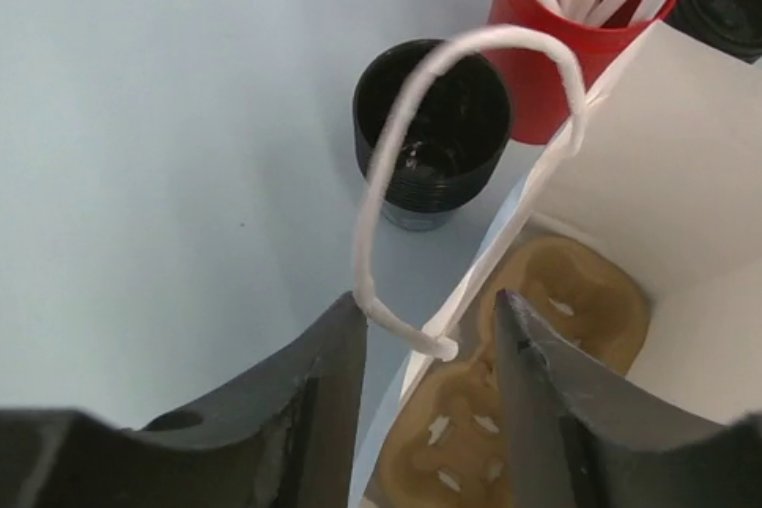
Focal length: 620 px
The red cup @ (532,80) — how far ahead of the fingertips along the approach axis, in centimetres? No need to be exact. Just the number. 26
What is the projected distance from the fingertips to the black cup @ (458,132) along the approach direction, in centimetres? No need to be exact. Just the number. 23
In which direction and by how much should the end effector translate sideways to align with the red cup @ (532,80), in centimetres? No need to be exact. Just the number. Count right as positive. 7
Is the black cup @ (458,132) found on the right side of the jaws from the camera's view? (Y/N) Y
